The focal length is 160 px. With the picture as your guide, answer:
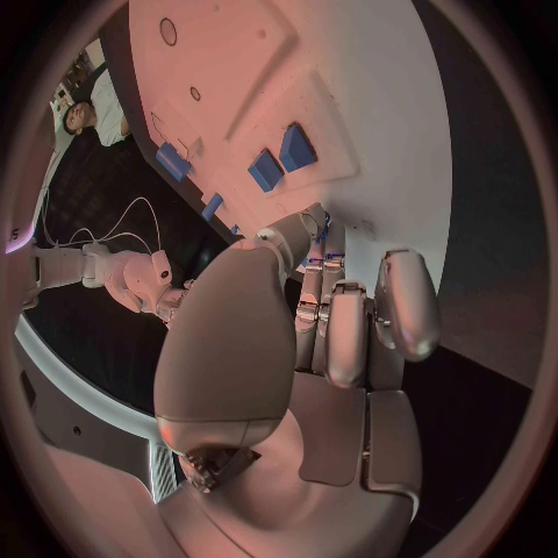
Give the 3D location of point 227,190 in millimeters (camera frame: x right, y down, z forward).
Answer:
(-77, -103, 207)

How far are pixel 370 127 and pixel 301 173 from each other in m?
0.055

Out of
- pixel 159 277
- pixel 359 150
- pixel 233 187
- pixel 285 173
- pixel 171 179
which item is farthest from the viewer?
pixel 171 179

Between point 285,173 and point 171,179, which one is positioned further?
point 171,179

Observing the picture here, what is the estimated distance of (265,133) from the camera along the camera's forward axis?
0.294 ft

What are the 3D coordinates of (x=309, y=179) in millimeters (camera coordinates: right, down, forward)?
(21, -57, 103)

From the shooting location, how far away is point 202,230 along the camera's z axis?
3.928 ft

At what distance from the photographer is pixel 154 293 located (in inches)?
11.04

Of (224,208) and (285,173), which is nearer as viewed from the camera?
(285,173)

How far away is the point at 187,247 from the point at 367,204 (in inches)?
57.78

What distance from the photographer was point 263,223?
0.770 ft

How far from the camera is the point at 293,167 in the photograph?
0.080 meters

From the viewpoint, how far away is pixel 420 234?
80 millimetres

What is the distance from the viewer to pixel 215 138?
134 millimetres

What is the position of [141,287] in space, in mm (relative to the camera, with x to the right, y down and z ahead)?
(-305, 16, 263)

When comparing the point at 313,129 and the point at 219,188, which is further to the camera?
the point at 219,188

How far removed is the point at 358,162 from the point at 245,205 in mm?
177

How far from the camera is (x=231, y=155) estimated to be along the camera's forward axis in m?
0.133

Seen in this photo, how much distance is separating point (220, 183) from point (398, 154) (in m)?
0.214

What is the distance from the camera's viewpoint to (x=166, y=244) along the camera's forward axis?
112.1 cm

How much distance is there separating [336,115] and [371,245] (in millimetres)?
91

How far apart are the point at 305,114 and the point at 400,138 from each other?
5.0 centimetres

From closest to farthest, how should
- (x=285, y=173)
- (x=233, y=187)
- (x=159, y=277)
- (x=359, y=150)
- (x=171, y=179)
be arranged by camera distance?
(x=359, y=150)
(x=285, y=173)
(x=233, y=187)
(x=159, y=277)
(x=171, y=179)
